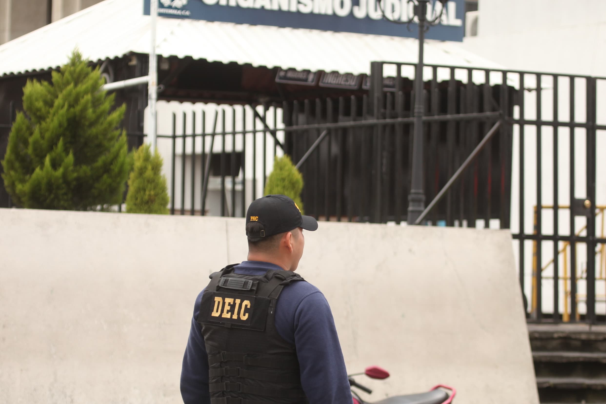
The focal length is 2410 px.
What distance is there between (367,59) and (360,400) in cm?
1735

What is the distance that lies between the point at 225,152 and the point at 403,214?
2.77m

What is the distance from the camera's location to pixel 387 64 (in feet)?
103

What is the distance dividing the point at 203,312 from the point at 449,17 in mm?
27650

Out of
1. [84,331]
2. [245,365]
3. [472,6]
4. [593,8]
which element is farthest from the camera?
[472,6]

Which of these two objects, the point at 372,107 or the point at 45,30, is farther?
the point at 45,30

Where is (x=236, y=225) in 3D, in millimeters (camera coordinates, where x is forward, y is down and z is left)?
(19284, 187, 532)

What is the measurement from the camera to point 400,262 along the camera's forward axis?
20193 millimetres

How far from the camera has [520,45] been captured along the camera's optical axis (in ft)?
142

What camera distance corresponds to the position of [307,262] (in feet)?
64.1

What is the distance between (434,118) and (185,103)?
20031mm

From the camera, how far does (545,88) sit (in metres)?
26.1

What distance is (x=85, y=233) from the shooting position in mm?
18320

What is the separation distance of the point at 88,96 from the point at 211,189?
62.0 ft

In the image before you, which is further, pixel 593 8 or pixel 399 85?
pixel 593 8

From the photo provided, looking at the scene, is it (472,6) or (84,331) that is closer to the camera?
(84,331)

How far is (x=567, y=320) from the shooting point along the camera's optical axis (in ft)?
105

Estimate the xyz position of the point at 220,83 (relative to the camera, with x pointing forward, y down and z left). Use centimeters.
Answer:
(3548, -175, 121)

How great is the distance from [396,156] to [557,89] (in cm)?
200

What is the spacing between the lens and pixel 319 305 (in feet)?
26.7

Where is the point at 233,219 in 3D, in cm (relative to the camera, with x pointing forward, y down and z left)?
(1929, 14, 56)

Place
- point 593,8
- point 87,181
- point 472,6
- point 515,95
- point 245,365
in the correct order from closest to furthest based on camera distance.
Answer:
point 245,365
point 87,181
point 515,95
point 593,8
point 472,6

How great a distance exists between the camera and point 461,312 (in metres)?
20.4
